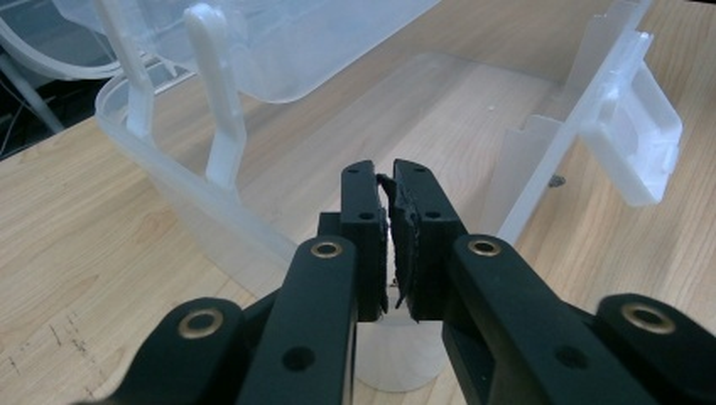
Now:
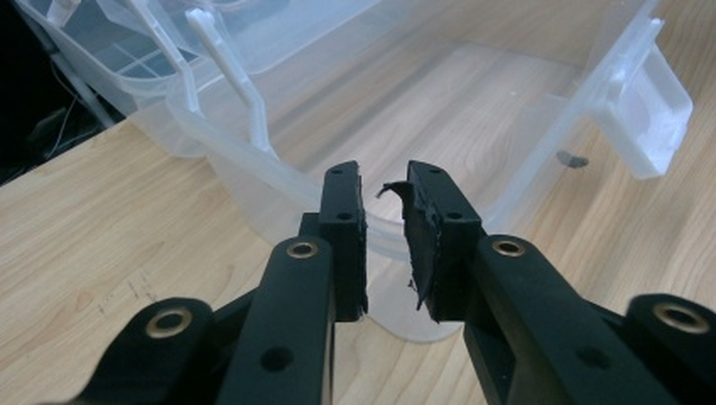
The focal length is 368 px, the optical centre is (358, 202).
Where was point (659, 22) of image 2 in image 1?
[648, 37]
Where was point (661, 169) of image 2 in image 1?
[656, 195]
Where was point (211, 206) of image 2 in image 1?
[157, 232]
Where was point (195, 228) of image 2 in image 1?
[136, 258]
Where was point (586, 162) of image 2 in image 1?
[563, 181]
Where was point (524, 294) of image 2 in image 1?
on the gripper
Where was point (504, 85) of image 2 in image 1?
[477, 97]
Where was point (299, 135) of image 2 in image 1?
[260, 150]
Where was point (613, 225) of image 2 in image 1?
[596, 249]
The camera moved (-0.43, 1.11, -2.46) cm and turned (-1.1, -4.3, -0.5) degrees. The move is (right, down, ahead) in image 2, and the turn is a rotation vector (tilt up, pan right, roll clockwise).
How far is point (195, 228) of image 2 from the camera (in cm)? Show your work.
Match in image 1: (136, 258)
Lens distortion: small
Corrected for the turn = (136, 258) rotated by (1.1, 4.3, 0.5) degrees = (172, 247)
Shift in x = 172 − 195 = -23 px
Pixels from centre = 172 − 358 = -186 px
Depth = (focal length × move right − pixels from centre × move ahead) / shift = (368 × (-0.43) − (-186) × (-2.46)) / (-23) = (-158.24 − 457.56) / (-23) = -615.8 / (-23) = 26.8 cm
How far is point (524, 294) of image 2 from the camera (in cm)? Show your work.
Match in image 1: it moves with the camera, so can't triangulate
Estimated depth ≈ 6.2 cm
